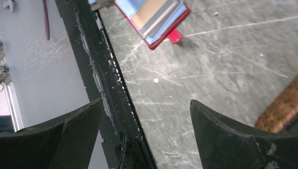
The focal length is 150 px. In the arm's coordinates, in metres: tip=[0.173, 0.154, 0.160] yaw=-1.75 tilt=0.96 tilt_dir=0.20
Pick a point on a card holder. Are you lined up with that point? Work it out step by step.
Card holder: pixel (154, 17)
Going straight down, the gripper lands at: (187, 93)
Gap right in the picture ≈ -0.060 m
Gap up in the picture ≈ 0.148 m
Picture right, in the arm's axes = (cos(yaw), sin(yaw)) = (cos(-1.75), sin(-1.75)) = (-0.178, -0.984)
Picture up, in the arm's axes = (-sin(yaw), cos(yaw)) = (0.984, -0.178)
Move = gap right · picture right + gap up · picture up = -0.060 · (-0.178, -0.984) + 0.148 · (0.984, -0.178) = (0.156, 0.033) m
Target = tip + move = (0.173, 0.154) + (0.156, 0.033) = (0.329, 0.187) m
Length of the move = √(0.156² + 0.033²) = 0.159 m
Lined up (within 0.02 m)? 0.159 ≥ 0.02, so no
